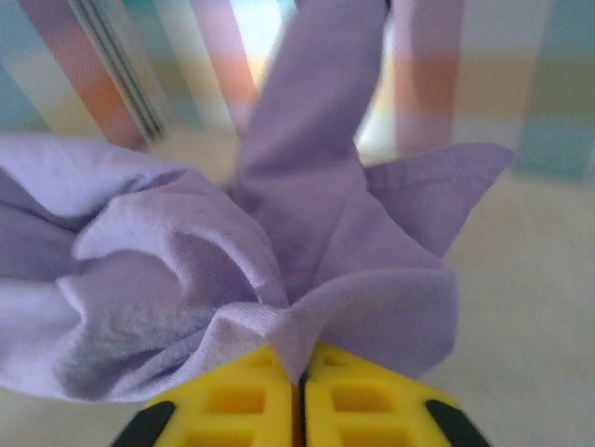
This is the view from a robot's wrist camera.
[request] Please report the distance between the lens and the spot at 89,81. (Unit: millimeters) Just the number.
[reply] 761
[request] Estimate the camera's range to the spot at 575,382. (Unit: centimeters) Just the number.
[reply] 32.6
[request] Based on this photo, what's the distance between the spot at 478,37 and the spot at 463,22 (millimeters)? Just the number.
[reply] 26
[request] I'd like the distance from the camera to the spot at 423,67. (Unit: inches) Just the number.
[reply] 19.9
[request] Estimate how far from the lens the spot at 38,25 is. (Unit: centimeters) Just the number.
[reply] 66.2
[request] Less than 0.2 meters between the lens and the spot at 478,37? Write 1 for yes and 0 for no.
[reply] 0
